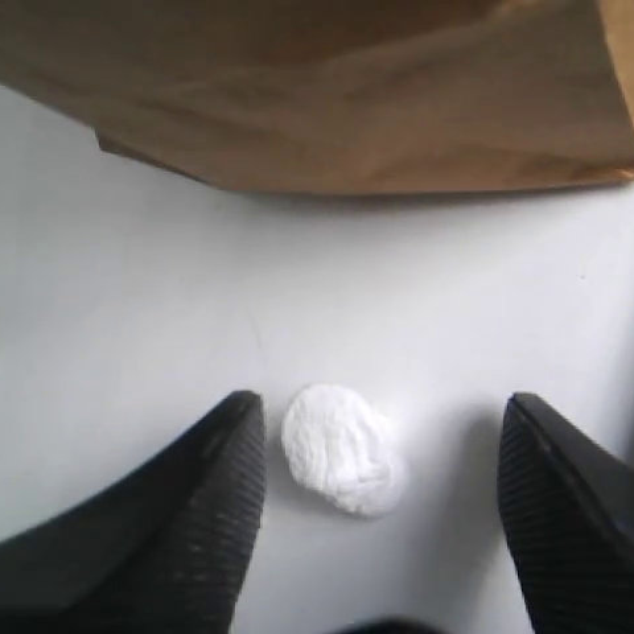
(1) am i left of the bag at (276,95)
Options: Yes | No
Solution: No
